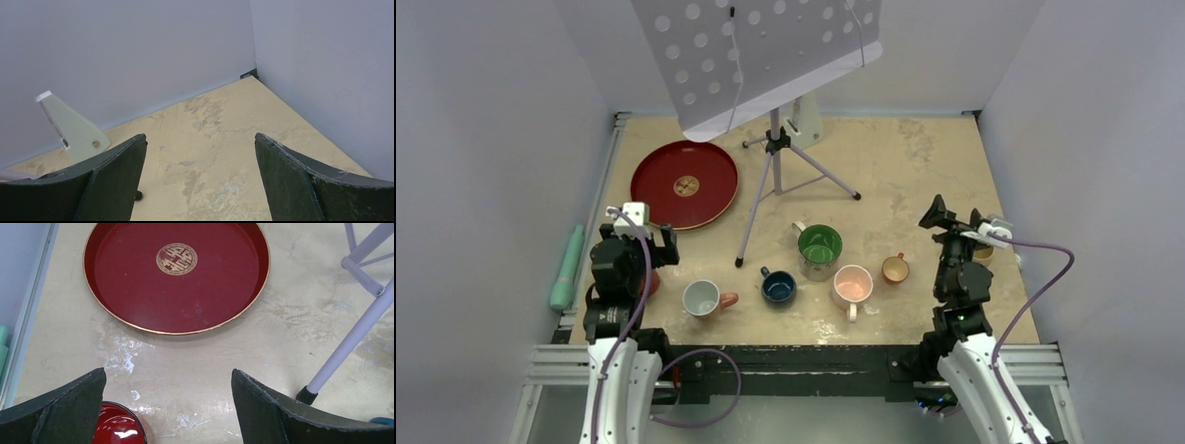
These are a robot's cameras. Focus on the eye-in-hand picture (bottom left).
With respect to the fingers, the tray at pixel (113, 263) is located on the left.
Depth-wise, along the approach, the tray at pixel (113, 263) lies in front of the fingers by 26.2 centimeters.
